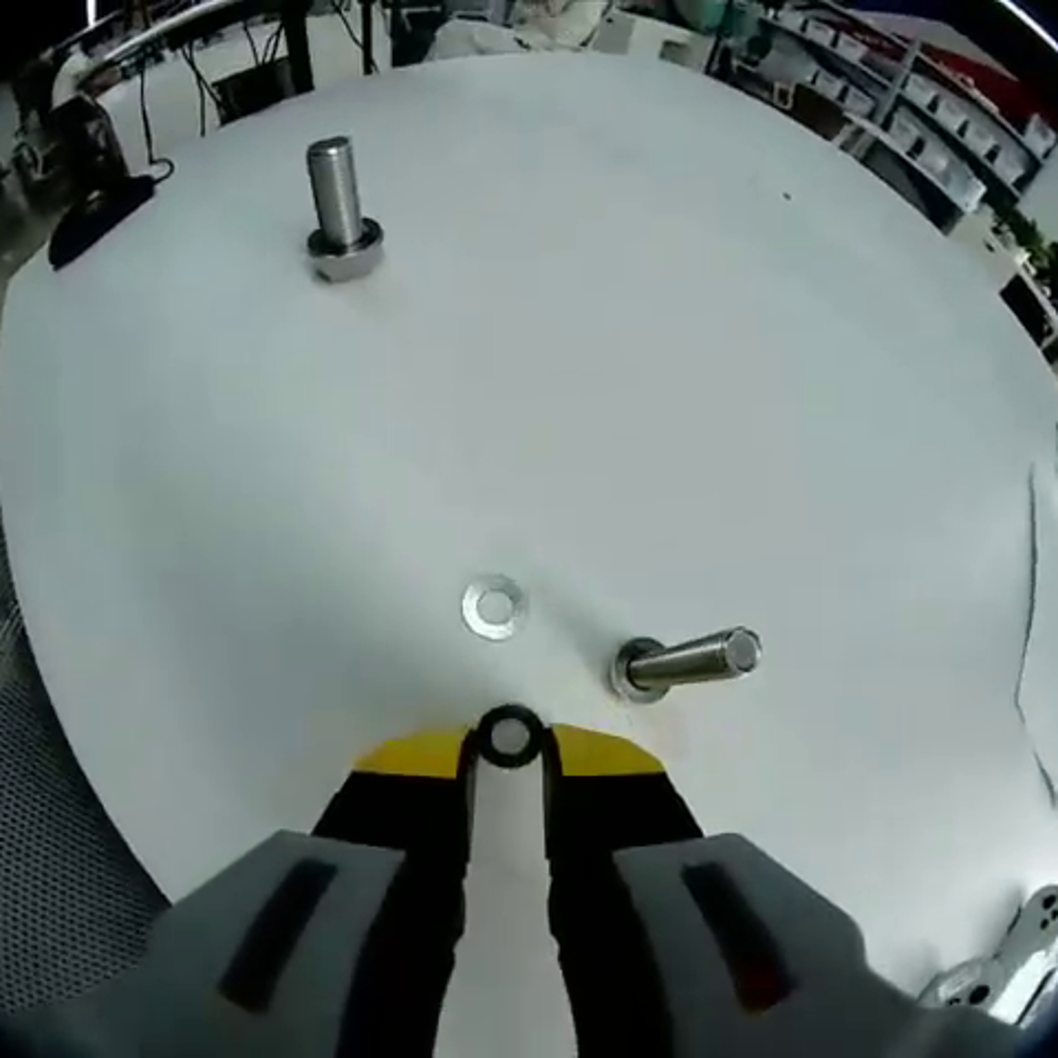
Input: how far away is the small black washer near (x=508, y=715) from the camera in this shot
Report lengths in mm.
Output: roughly 123 mm
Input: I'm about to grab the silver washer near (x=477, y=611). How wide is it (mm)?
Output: roughly 19 mm
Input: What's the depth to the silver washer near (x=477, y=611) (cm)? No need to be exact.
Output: roughly 14 cm
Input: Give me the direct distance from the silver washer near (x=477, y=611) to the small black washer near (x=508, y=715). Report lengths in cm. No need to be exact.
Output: roughly 3 cm
